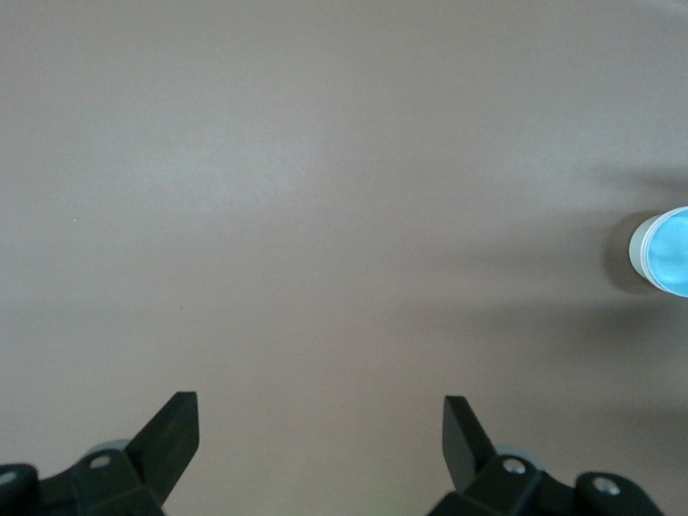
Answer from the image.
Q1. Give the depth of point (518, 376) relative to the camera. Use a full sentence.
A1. The z-distance from the camera to point (518, 376) is 628 millimeters.

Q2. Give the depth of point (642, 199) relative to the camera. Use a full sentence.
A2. The z-distance from the camera to point (642, 199) is 591 millimeters.

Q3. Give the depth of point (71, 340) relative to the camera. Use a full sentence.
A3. The z-distance from the camera to point (71, 340) is 653 millimeters.

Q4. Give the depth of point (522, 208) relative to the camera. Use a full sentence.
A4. The z-distance from the camera to point (522, 208) is 600 millimeters.

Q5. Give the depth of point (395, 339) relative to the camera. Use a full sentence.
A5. The z-distance from the camera to point (395, 339) is 631 millimeters.

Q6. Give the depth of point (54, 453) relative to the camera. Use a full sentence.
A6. The z-distance from the camera to point (54, 453) is 678 millimeters.

